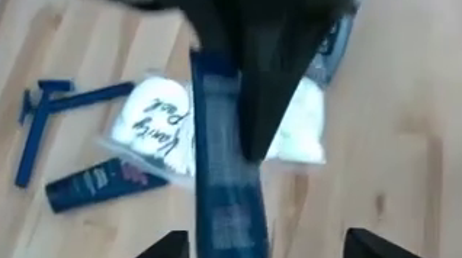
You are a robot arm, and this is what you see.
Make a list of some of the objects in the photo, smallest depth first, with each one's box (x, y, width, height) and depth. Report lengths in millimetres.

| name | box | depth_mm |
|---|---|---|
| dark blue tube | [45, 158, 124, 55] | 413 |
| clear plastic bag | [103, 75, 222, 112] | 416 |

